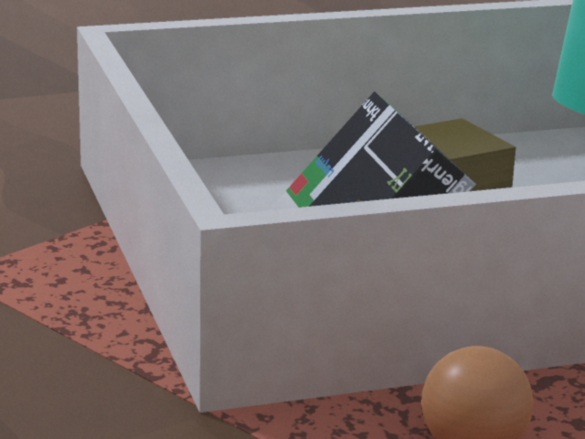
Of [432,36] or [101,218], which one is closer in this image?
[101,218]

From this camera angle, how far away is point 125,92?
690 mm

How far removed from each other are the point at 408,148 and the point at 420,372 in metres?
0.10

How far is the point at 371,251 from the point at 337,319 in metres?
0.03

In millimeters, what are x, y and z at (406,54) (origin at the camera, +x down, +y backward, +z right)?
(-88, -828, 61)

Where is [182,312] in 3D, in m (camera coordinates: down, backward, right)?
(0.036, -0.598, -0.042)

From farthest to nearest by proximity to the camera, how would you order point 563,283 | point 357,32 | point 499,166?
point 357,32, point 499,166, point 563,283

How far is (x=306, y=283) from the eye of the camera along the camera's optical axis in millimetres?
576

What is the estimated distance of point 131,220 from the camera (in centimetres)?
68.5

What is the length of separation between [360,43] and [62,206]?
181mm

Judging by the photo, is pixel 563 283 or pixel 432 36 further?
pixel 432 36

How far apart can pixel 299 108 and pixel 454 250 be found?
9.86 inches

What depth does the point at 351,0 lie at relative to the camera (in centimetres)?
112.4

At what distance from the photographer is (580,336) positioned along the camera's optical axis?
62.3 centimetres

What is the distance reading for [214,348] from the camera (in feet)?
1.89

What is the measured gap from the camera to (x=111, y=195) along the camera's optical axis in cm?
73.0

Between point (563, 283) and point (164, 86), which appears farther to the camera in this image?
point (164, 86)

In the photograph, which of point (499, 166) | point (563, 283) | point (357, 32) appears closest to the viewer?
point (563, 283)

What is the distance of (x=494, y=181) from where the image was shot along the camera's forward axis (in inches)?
29.57

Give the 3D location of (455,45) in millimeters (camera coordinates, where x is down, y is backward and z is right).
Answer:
(-94, -835, 88)

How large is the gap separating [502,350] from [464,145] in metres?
0.16

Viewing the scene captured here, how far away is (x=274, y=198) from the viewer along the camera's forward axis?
30.29 inches

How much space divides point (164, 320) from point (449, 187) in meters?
0.13
